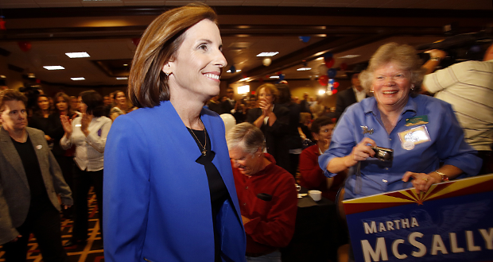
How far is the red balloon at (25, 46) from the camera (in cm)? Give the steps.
Endpoints: (18, 45), (31, 45)
Actual span ~ 27.4 cm
Span in pixels = 31 - 18 = 13 px
Focal length ~ 270 px
Distance = focal length * actual span / span in pixels = 270 * 27.4 / 13 = 569.1 cm
